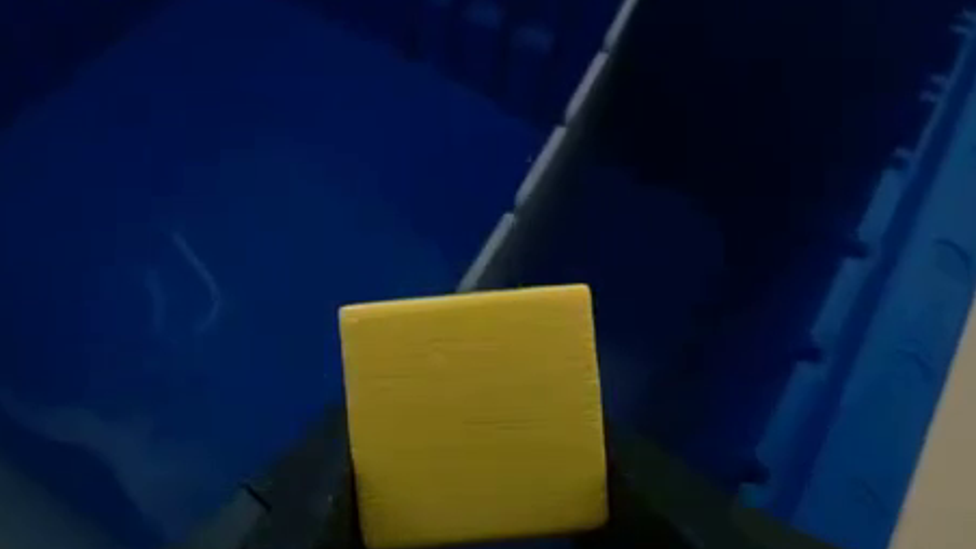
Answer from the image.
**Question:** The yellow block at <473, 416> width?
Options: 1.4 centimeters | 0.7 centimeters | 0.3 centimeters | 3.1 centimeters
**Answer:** 3.1 centimeters

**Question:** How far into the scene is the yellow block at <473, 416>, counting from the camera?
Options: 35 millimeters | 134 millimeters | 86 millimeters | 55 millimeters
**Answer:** 86 millimeters

